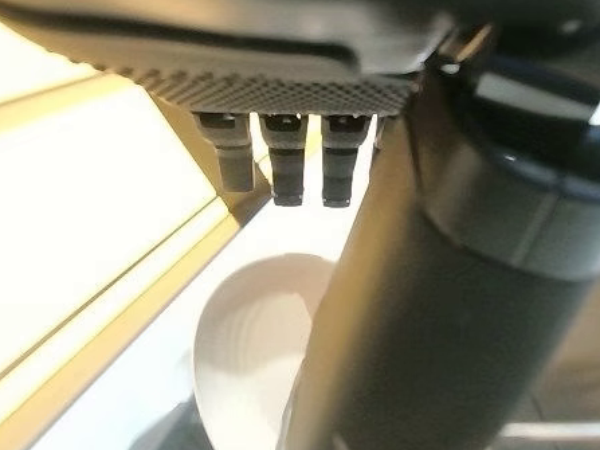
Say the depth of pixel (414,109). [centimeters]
Looks like 6.0 cm.
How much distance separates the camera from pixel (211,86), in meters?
I'd say 0.076 m.
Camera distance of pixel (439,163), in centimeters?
Roughly 5.5 cm from the viewpoint.
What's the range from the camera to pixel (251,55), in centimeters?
The camera is 6.3 cm from pixel (251,55).
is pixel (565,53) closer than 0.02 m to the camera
no
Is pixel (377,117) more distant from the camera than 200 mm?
no
